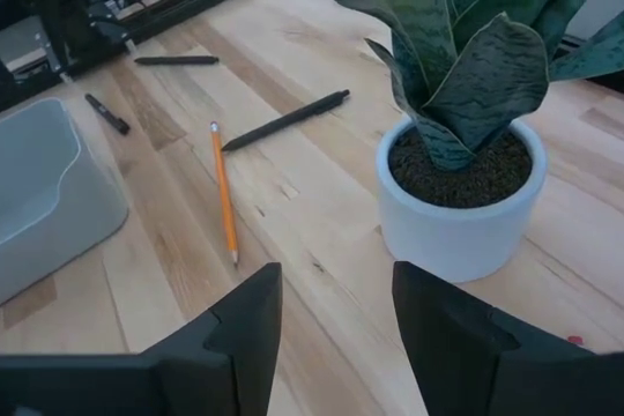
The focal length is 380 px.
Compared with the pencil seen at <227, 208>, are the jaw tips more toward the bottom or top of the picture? Bottom
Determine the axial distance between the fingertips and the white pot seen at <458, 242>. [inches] Approx. 3.9 inches
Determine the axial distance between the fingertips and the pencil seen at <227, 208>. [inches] Approx. 8.5 inches
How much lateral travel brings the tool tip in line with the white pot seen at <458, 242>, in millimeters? Right: 78 millimeters
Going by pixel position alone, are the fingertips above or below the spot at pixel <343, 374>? Above
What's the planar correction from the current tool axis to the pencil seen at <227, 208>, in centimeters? Left: 7.9 centimeters and down: 6.0 centimeters
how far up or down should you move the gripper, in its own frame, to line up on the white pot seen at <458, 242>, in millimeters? Down: 37 millimeters
